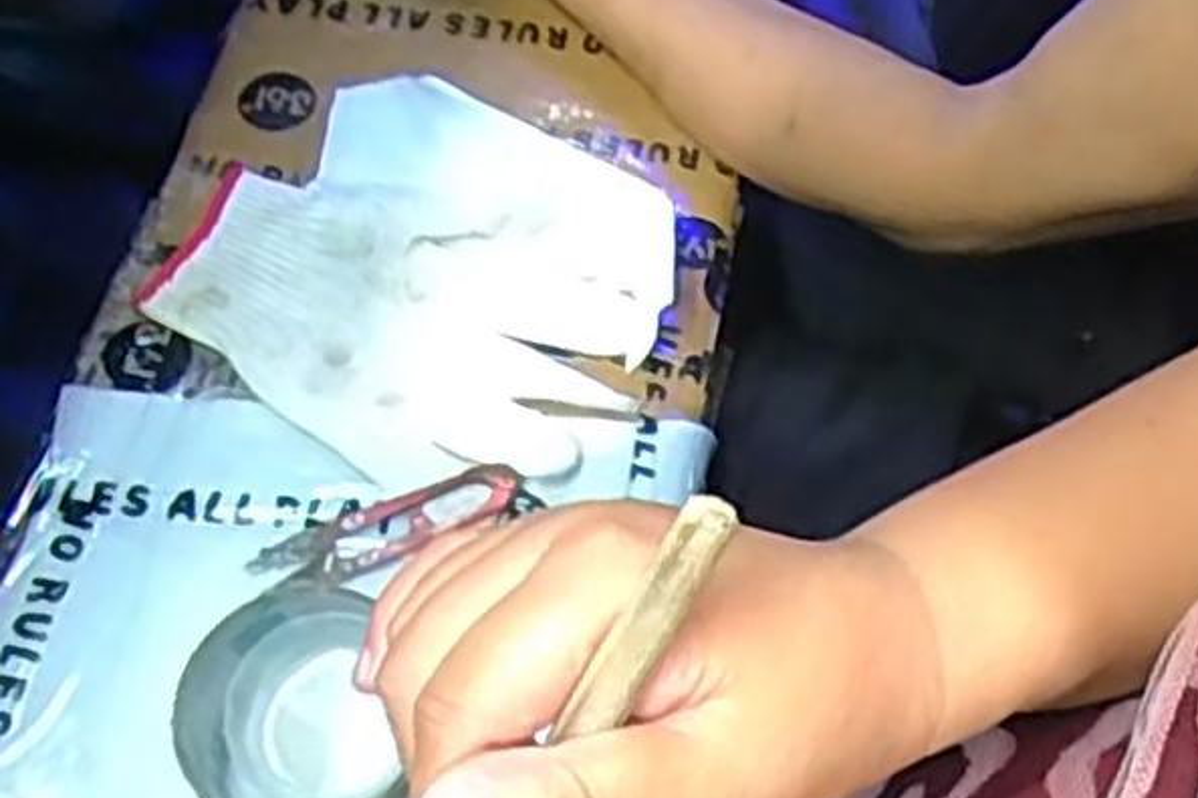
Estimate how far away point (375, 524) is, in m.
0.506
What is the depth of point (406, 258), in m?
0.544
